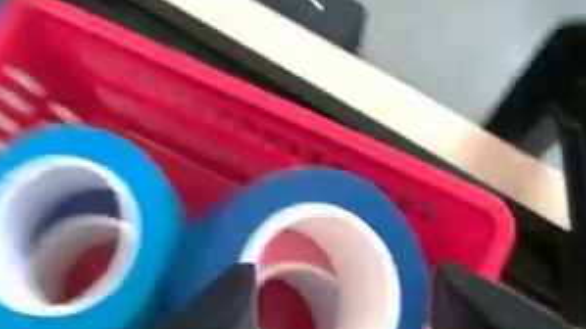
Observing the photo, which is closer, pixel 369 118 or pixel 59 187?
pixel 59 187

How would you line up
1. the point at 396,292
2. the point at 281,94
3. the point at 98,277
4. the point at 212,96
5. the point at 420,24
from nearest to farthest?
the point at 396,292
the point at 212,96
the point at 98,277
the point at 281,94
the point at 420,24

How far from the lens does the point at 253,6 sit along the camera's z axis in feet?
0.770

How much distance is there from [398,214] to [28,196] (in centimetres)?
10.0

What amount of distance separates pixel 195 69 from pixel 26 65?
2.27 inches

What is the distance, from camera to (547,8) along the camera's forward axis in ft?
3.614

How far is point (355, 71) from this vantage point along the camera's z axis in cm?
22.6

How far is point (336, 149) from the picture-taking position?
16.2cm

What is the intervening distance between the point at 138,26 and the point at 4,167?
2.90 inches

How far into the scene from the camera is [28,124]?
196 millimetres

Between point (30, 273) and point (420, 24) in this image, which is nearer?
point (30, 273)

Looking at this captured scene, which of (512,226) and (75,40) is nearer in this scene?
(512,226)

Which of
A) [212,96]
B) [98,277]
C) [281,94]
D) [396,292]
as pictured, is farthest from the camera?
[281,94]

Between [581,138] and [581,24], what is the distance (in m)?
0.036

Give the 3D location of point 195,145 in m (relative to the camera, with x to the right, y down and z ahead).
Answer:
(-0.031, -0.006, 0.203)

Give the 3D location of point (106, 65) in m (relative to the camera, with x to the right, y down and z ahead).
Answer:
(-0.054, -0.029, 0.184)

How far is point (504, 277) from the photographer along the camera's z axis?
0.658 feet

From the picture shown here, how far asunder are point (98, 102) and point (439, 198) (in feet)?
0.381

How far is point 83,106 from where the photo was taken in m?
0.211

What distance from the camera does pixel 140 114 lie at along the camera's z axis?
0.668 ft

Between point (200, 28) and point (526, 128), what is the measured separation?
11.8 centimetres

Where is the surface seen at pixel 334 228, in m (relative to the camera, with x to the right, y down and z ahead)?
(0.010, 0.015, 0.150)

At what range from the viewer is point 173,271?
0.161 metres
